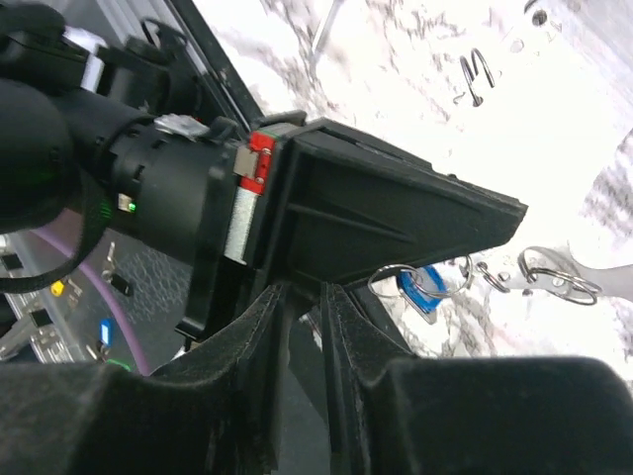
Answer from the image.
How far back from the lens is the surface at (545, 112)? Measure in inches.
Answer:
14.5 inches.
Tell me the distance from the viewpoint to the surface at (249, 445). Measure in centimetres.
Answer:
9.0 centimetres.
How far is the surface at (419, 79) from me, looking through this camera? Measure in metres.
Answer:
0.407 metres.
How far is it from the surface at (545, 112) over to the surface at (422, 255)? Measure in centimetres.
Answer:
31.7 centimetres.
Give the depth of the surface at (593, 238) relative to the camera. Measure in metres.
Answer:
0.366 metres.
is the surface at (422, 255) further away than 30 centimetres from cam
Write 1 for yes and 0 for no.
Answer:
0
